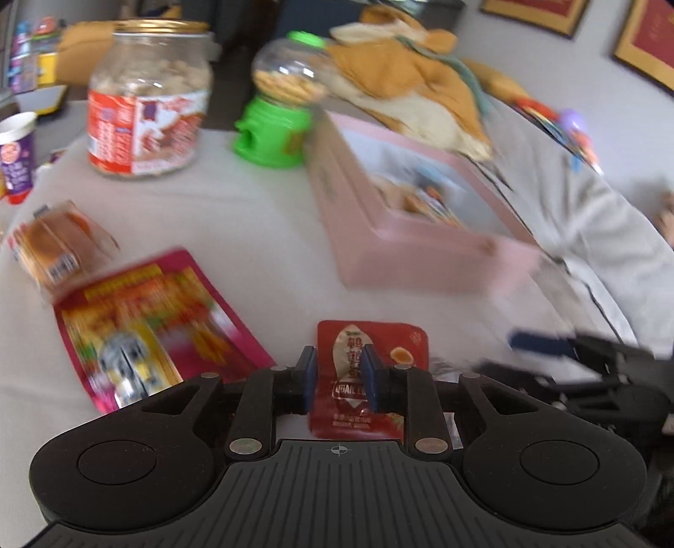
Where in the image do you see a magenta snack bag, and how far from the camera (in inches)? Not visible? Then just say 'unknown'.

(148,321), 5.4 in

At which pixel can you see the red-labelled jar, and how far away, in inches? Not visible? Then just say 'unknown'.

(143,101), 7.0 in

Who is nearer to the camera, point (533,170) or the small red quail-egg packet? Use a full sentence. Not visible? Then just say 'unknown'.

Between point (533,170) and the small red quail-egg packet, the lens is nearest to the small red quail-egg packet.

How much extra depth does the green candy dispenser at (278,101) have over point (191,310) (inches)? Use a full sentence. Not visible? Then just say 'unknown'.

The camera's distance to the green candy dispenser at (278,101) is greater than its distance to point (191,310) by 4.8 in.

